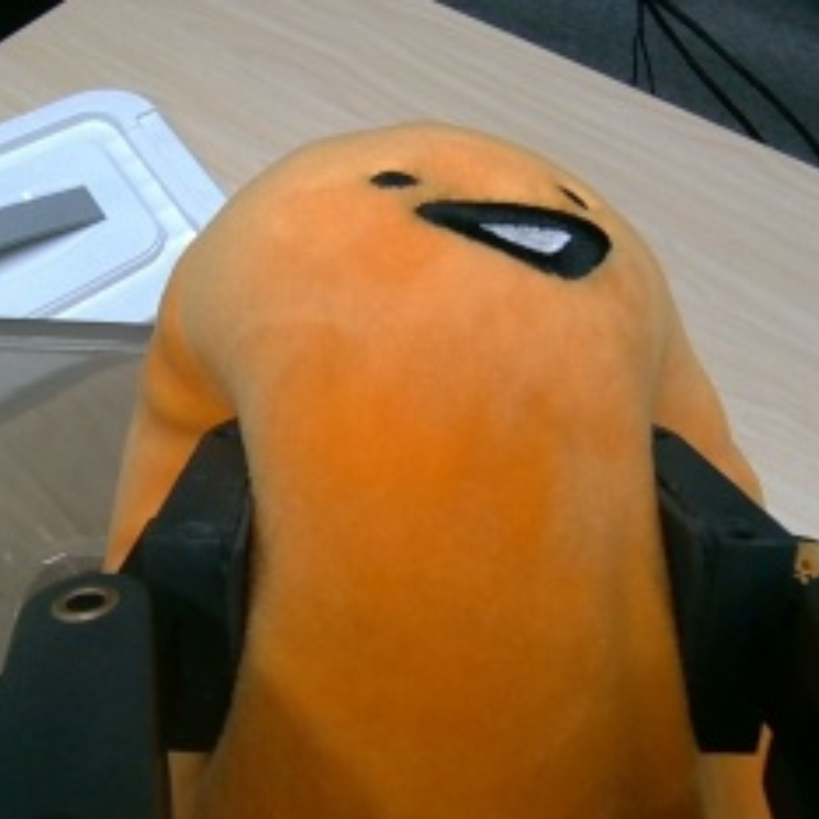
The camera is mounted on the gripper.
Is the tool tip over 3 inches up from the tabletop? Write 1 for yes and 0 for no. 1
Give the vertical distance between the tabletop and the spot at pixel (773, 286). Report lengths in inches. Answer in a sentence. It's 0.0 inches up.
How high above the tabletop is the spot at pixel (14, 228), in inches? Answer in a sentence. Its height is 0.7 inches.
